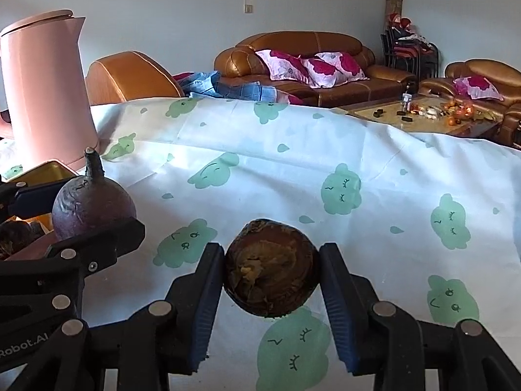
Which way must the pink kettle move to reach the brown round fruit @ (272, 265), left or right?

right

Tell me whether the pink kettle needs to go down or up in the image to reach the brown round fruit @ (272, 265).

down

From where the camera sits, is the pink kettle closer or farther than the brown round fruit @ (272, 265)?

farther

